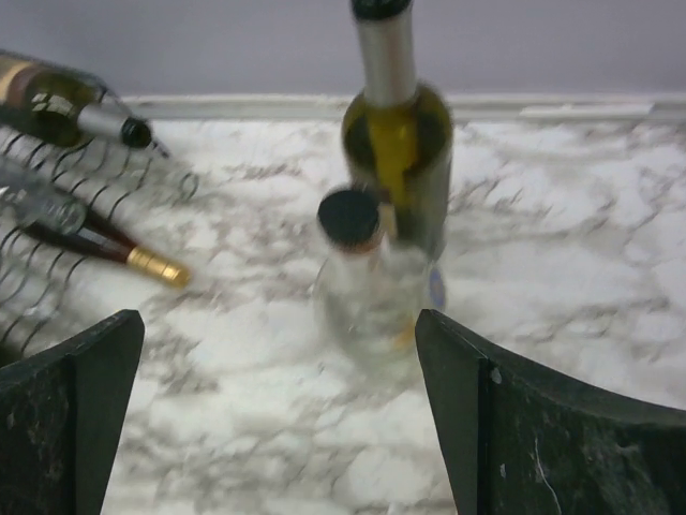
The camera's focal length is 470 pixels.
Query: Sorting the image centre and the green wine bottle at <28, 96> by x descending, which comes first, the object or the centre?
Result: the centre
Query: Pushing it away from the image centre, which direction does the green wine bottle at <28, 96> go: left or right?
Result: left
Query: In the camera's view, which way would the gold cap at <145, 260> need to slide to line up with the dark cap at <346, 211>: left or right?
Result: right
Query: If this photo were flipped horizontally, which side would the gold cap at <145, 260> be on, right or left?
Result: right
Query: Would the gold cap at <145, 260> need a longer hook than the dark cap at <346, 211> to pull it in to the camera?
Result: yes
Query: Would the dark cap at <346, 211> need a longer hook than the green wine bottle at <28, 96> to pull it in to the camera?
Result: no
